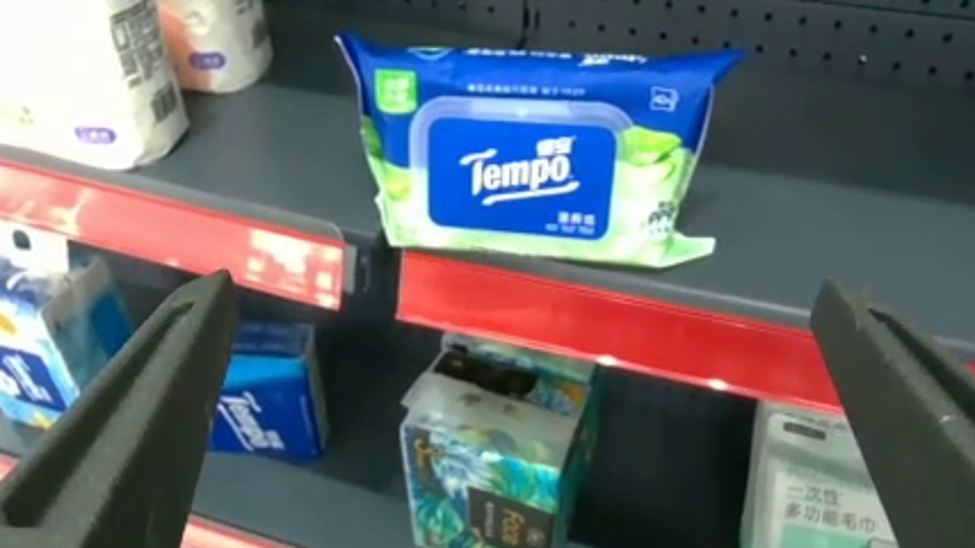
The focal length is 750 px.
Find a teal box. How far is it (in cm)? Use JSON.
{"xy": [501, 460], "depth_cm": 57.2}
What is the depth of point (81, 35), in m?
0.414
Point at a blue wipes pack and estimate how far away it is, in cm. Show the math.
Position in the image: (533, 142)
Endpoints: (366, 145), (694, 160)
Span in pixels = sqrt((694 - 366)**2 + (160 - 145)**2) = 328 px
Real span ~ 17.2 cm
Depth = focal length * real span / span in pixels = 750 * 17.2 / 328 = 39.3 cm
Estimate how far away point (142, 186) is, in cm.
45.7
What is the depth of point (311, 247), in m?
0.421
